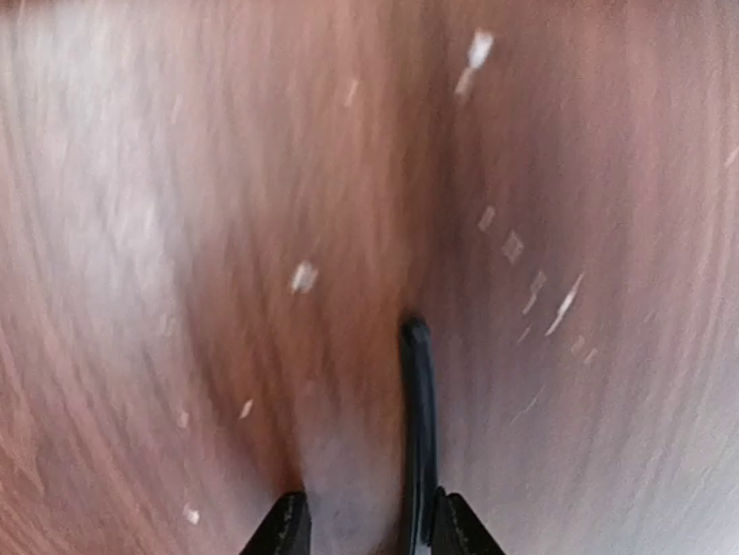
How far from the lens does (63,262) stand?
6.1cm

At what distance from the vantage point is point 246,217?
6.4 centimetres

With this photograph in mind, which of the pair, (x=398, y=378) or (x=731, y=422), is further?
(x=731, y=422)

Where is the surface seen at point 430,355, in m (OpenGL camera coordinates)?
(0.011, -0.014, -0.079)

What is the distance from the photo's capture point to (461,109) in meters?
0.063

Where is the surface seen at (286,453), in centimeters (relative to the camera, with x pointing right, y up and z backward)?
(-1.6, -3.5, -8.4)

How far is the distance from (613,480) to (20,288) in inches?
6.01

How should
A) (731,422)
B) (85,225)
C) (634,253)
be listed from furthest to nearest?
(731,422) → (634,253) → (85,225)

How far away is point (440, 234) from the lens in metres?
0.071

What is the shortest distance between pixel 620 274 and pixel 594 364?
0.070ft

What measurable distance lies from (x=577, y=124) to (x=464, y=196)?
24mm

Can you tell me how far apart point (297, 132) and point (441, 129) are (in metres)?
0.021

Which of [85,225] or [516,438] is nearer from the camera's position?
[85,225]

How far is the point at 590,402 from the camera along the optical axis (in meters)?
0.095

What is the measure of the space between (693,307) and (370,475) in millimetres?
85

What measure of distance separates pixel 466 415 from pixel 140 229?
70mm

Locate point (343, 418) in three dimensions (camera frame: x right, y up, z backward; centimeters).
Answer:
(-0.5, -2.6, -8.3)

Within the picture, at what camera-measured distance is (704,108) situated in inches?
2.76

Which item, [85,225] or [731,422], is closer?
[85,225]

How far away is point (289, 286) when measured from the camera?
2.76 inches

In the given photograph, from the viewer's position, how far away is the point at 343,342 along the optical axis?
0.249 ft

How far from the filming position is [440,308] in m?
0.077

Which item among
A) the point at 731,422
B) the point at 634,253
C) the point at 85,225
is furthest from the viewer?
the point at 731,422
